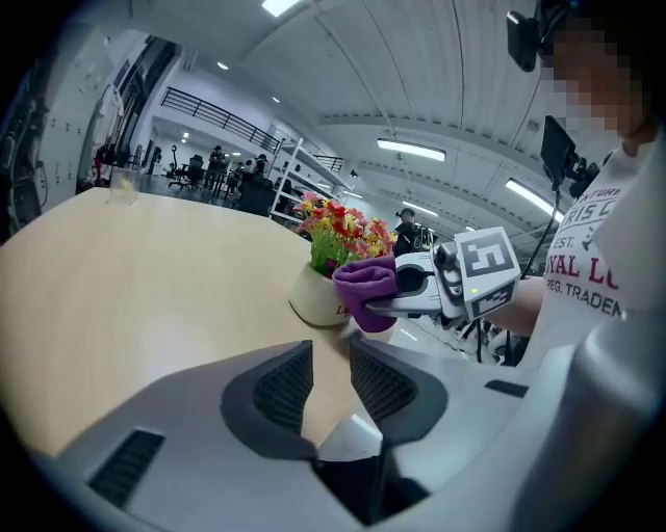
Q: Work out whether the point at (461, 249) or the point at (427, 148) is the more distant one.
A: the point at (427, 148)
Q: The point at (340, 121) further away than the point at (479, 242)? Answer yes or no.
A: yes
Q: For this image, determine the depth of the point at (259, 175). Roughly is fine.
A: 2.06 m
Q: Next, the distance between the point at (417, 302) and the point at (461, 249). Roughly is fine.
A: 0.08 m
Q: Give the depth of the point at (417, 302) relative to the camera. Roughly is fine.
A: 0.18 m
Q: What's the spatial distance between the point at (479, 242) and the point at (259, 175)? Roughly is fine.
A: 2.68 m
